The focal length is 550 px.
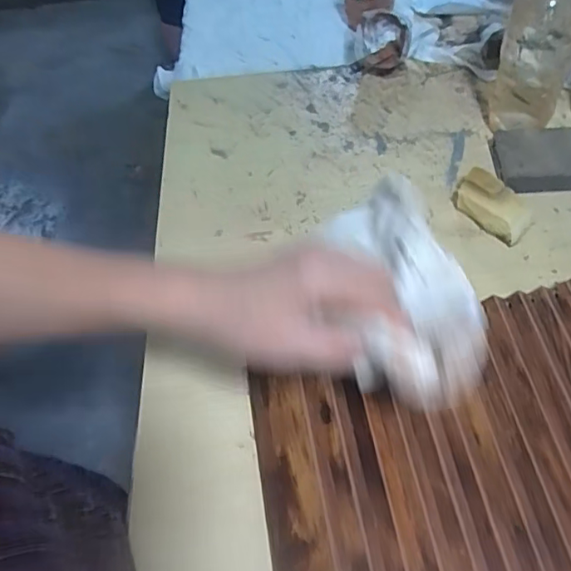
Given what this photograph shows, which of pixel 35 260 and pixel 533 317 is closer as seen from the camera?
pixel 35 260

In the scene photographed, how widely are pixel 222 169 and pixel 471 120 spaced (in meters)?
0.30

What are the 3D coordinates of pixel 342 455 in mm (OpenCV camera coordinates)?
(43, 127, 411)

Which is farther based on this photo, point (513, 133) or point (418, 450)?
point (513, 133)

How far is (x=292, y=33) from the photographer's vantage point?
75.0 cm

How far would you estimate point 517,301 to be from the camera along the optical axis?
46.3 cm

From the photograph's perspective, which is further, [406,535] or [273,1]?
[273,1]

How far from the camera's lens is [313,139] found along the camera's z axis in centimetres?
63.7

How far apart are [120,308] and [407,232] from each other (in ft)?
0.64

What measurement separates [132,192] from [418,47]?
52.12 inches

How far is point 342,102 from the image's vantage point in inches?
25.96

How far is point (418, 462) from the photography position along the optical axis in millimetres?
400

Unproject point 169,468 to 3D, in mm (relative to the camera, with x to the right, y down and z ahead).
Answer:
(-96, 152, 461)

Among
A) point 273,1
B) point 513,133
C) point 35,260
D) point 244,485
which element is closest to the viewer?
point 35,260

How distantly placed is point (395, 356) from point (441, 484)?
0.14 metres

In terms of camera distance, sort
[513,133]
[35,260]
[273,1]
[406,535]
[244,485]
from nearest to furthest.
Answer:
[35,260] < [406,535] < [244,485] < [513,133] < [273,1]

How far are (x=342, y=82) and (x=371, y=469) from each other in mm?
476

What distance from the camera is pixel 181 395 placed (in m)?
0.49

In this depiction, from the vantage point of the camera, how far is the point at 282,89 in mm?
680

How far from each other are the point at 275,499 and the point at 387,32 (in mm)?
579

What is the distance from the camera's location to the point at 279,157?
621 millimetres

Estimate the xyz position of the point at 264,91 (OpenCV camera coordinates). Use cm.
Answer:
(-2.6, -24.4, 67.8)

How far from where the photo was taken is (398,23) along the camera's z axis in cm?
68.4
